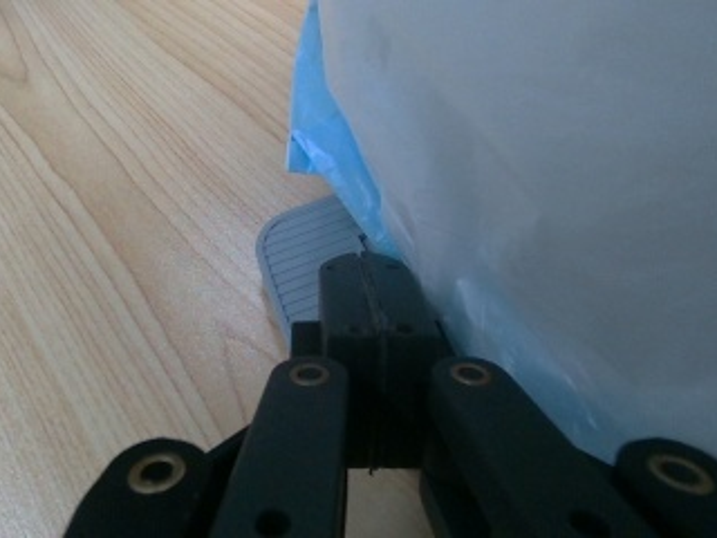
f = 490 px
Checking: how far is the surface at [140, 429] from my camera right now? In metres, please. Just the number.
0.107
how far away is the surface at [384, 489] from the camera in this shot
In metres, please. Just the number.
0.101
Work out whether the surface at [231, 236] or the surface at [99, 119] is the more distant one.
surface at [99, 119]
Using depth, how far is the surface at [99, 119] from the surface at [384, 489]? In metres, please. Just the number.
0.156
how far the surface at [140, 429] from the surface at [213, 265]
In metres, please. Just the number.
0.048
